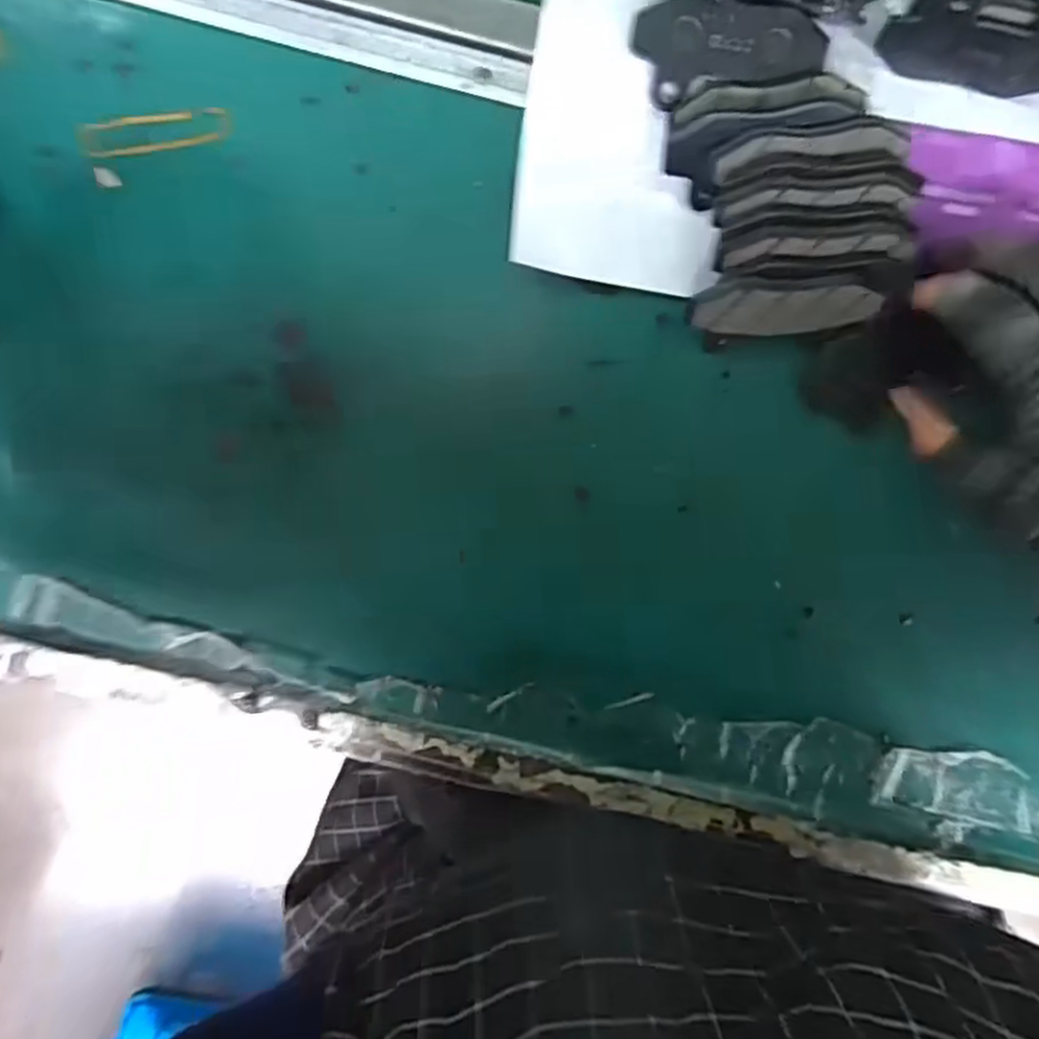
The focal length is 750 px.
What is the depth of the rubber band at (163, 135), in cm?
30.0
